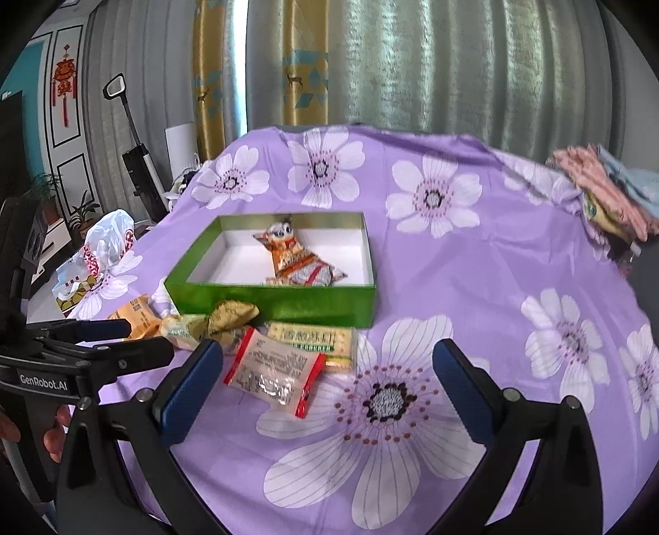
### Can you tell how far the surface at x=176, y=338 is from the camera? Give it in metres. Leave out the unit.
0.253

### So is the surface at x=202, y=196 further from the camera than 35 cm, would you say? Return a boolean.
true

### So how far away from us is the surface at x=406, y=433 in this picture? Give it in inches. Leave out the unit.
7.6

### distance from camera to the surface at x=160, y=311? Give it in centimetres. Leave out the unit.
32.4

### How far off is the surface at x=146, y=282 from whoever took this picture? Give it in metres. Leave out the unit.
0.375

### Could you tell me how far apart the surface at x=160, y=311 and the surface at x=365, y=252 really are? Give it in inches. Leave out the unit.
13.4

